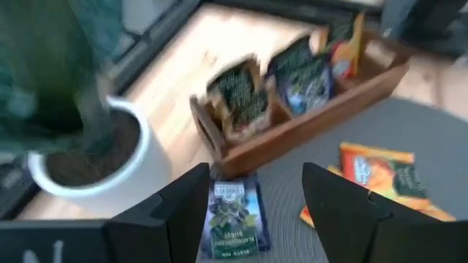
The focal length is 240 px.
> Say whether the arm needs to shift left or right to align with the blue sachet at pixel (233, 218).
left
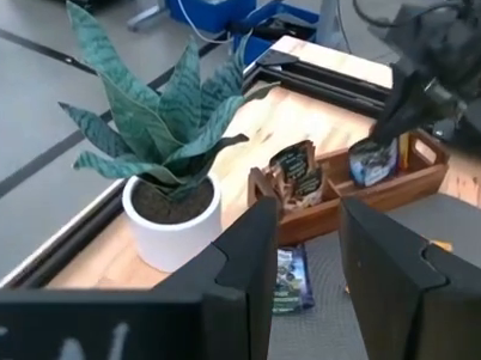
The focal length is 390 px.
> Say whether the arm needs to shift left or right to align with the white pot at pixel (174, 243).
left
